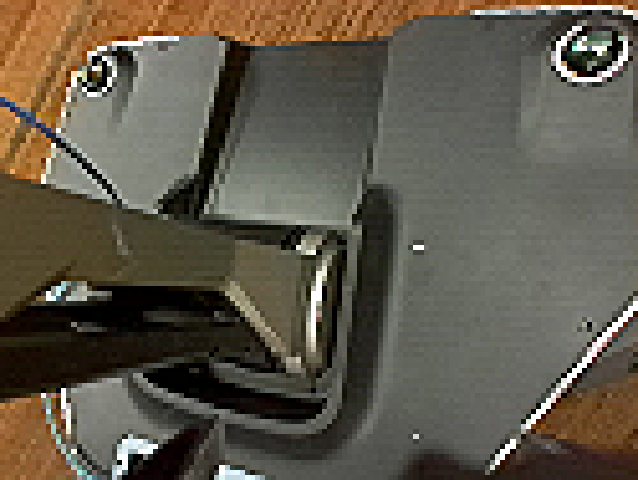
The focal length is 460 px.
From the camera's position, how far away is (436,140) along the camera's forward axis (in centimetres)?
41.9

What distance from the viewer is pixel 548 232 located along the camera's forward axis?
1.262 feet

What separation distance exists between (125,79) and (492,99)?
43.0 centimetres

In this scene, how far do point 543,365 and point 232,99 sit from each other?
0.421m

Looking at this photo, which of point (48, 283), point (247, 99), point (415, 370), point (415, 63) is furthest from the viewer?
point (247, 99)

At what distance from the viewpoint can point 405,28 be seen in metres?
0.448

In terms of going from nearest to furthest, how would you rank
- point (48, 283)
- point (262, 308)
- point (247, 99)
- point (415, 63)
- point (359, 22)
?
1. point (48, 283)
2. point (262, 308)
3. point (415, 63)
4. point (247, 99)
5. point (359, 22)

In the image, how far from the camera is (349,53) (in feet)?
1.700

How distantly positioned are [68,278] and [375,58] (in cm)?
41.4

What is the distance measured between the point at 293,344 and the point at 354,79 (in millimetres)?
300

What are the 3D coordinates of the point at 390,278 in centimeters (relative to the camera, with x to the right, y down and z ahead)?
(6.1, 3.3, 39.6)

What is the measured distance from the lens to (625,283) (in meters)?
0.362

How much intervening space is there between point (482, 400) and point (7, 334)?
1.066ft

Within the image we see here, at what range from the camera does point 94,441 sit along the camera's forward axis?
1.611 ft

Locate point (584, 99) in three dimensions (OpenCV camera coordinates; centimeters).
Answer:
(22.1, -11.7, 39.3)

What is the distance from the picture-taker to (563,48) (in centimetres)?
40.0

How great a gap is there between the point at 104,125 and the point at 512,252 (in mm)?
484

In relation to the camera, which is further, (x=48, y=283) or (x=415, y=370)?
(x=415, y=370)

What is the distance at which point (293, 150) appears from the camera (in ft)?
1.659

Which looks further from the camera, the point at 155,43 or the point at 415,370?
the point at 155,43

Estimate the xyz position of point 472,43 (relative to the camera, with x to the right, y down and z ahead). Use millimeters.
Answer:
(140, -181, 429)

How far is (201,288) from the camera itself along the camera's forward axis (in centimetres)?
27.6

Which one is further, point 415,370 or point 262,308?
point 415,370
